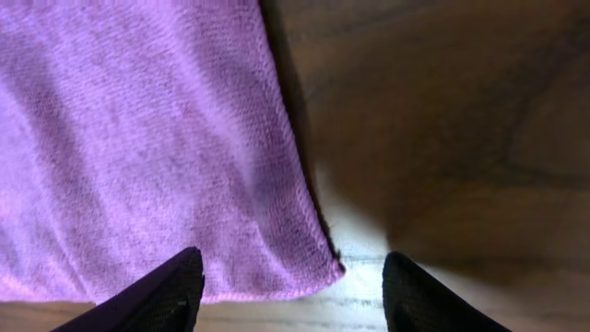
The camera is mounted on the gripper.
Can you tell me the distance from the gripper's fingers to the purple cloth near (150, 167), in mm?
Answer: 75
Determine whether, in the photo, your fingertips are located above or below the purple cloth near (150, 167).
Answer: below
